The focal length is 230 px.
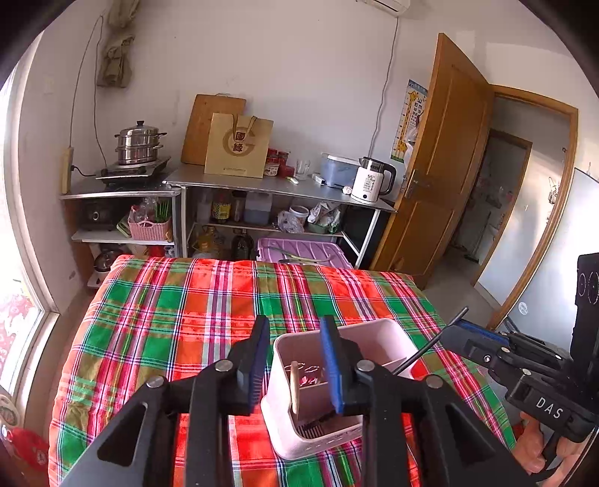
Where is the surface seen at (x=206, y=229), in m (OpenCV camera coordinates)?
(-0.561, -0.200, 1.341)

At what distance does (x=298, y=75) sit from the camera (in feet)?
3.483

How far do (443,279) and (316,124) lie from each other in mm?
2129

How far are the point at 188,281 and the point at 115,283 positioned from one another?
16.1 cm

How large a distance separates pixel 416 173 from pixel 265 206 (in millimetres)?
915

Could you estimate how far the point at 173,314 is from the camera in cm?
34.4

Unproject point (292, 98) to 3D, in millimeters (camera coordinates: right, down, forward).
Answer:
(-23, -999, 1147)

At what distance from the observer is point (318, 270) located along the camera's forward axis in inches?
22.10

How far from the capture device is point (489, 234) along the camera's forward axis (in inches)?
112.23

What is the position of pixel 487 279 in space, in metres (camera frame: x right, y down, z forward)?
(2.359, 0.215, 2.109)

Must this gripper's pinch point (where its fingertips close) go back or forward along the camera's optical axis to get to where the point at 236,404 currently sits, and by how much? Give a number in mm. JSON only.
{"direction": "back", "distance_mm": 66}

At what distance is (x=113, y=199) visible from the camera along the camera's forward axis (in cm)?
89.4

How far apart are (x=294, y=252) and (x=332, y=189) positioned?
43.2 cm

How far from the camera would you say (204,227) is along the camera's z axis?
133.1cm

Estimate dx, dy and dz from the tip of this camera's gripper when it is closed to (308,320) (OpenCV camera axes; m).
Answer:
(0.021, 0.070, 0.279)

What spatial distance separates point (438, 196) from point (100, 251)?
218.4cm

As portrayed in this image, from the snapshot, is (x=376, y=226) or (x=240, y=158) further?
(x=376, y=226)

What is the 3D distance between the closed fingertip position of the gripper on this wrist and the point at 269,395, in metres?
0.152

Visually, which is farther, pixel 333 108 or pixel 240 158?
pixel 333 108

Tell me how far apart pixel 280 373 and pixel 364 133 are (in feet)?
5.254

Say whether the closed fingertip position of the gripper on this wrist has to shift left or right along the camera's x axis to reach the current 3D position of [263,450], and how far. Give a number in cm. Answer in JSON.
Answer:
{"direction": "left", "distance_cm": 3.9}

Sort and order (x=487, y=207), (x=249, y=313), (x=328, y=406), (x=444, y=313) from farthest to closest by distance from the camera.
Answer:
1. (x=487, y=207)
2. (x=444, y=313)
3. (x=249, y=313)
4. (x=328, y=406)

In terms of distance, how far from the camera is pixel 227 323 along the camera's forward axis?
0.363 metres

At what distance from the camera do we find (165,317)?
1.095 feet

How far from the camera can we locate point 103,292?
0.320 m

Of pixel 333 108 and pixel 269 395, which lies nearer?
pixel 269 395

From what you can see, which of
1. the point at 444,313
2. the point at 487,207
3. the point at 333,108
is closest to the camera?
the point at 333,108
